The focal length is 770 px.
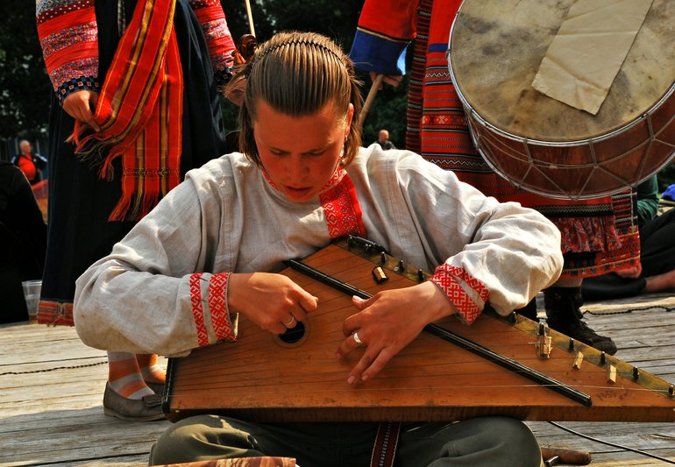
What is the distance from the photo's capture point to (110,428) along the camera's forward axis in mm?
2457

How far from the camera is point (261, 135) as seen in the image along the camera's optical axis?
171cm

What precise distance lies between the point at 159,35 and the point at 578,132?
4.39 feet

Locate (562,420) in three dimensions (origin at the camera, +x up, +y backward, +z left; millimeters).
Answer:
(-371, -1539, -447)

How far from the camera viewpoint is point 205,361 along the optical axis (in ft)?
5.62

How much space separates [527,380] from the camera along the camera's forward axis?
5.12ft

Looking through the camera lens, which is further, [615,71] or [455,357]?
[615,71]

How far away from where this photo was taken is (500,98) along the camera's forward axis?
7.86 feet

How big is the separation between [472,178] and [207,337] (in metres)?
1.46

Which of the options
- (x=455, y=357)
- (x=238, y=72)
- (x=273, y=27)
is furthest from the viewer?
(x=273, y=27)

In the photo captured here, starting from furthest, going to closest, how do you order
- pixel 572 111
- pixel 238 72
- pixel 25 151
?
1. pixel 25 151
2. pixel 572 111
3. pixel 238 72

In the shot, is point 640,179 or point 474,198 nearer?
point 474,198

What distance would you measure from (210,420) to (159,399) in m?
0.96

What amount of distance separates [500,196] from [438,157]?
27 cm

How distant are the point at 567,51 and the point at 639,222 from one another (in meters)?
2.78

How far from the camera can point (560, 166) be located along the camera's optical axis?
2.42 meters

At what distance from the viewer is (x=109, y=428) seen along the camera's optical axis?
2.45 metres

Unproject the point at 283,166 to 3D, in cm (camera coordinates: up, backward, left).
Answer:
(15, -169, 12)

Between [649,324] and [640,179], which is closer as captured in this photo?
[640,179]

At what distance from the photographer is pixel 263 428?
168cm

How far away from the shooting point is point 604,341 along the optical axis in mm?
2832

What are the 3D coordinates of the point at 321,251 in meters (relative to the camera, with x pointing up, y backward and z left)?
(-0.04, -1.81, 0.04)

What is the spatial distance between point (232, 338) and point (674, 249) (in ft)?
11.6
